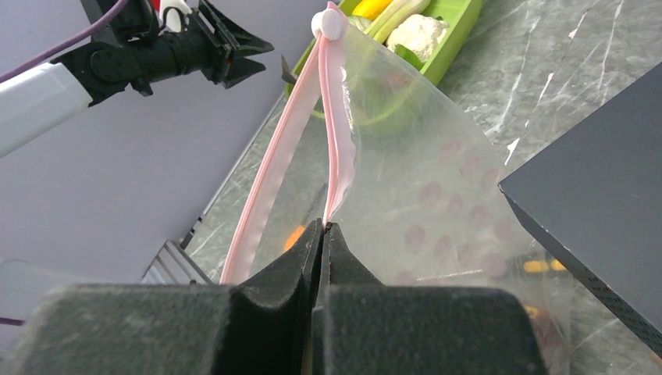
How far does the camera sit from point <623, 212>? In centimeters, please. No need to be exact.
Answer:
13 centimeters
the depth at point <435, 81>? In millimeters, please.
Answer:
541 millimeters
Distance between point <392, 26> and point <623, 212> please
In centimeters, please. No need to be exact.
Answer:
55 centimeters
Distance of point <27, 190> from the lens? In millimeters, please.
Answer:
560 millimeters
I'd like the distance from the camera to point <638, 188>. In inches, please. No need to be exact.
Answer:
5 inches
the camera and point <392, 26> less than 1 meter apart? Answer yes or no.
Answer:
Yes
